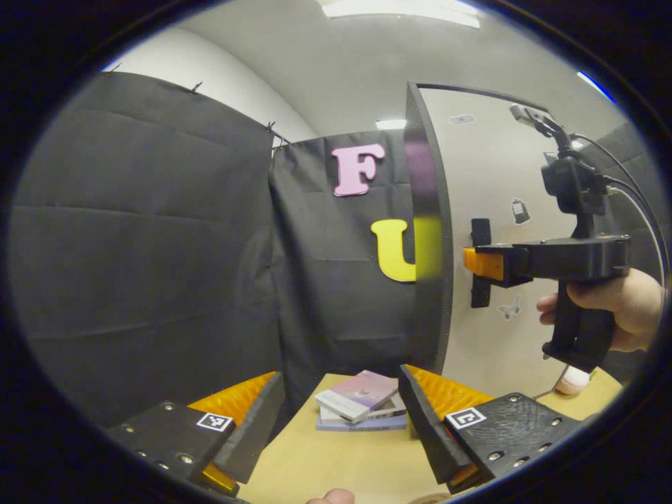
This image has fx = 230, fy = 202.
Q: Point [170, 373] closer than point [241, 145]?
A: Yes.
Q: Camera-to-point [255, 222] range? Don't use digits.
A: One hundred three centimetres.
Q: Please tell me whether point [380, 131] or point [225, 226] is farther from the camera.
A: Point [380, 131].
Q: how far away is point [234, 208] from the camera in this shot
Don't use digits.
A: Ninety-two centimetres.
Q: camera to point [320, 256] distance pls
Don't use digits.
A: One hundred seven centimetres.
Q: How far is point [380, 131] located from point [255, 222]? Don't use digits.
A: Ninety-six centimetres.
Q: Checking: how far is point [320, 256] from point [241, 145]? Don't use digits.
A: Eighty-one centimetres.
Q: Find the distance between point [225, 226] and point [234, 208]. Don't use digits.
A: Twelve centimetres.
